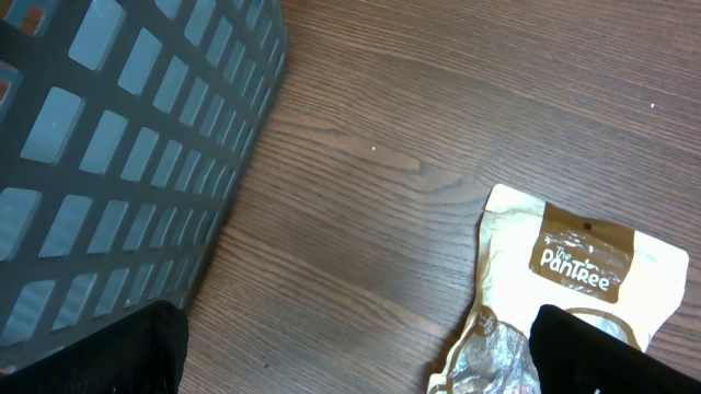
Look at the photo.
(1) How far across, left or right, is the grey lattice basket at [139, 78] from the jaws?
Solution: Something like 9.1 cm left.
(2) Does pointing the jaws straight at the grey lattice basket require an upward or a downward shift in the gripper camera image?
Solution: Needs to go up.
(3) Looking at the gripper, is the snack bag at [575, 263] off to its left or its right?
Solution: It's right for the snack bag.
(4) Could you estimate how far the grey lattice basket is from the camera?
Solution: Its depth is about 15.2 cm.
(5) In the approach direction, what's the distance between the fingertips and the snack bag?
Solution: I'd say 15.2 cm.
